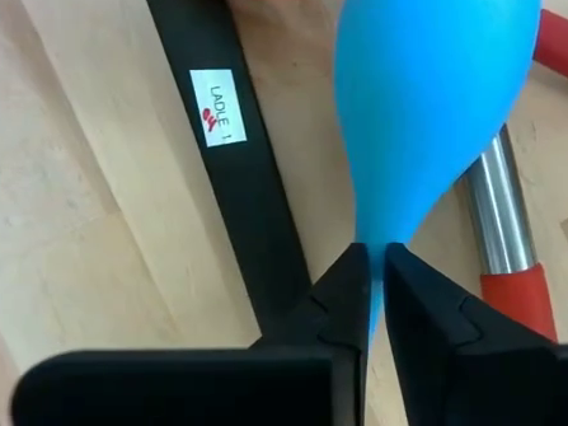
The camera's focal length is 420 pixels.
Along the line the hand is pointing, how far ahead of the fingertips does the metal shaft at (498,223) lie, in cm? 2.0 centimeters ahead.
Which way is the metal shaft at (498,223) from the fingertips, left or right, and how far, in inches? I'd say 1.5 inches to the right.
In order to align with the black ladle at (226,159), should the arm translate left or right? Left for the black ladle at (226,159).
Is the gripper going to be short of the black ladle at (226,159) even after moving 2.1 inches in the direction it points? No.
